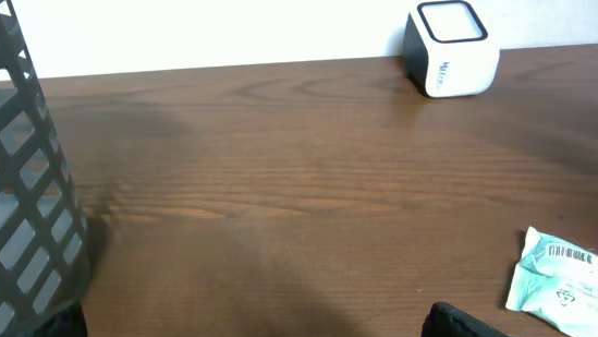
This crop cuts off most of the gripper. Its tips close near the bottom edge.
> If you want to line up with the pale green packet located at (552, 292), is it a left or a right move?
I'd say right.
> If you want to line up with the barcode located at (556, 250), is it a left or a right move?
I'd say right.
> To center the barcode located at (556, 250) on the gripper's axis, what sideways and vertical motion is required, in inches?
To line the gripper up with the barcode located at (556, 250) in its own frame, it should move 8.8in right and 3.0in down.
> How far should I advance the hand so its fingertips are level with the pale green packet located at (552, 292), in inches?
Around 4.4in forward.
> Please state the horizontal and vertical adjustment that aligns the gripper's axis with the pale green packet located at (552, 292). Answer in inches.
It's 8.0in right and 3.5in down in the gripper's frame.
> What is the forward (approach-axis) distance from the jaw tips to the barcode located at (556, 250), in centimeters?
Around 14.3cm to go.
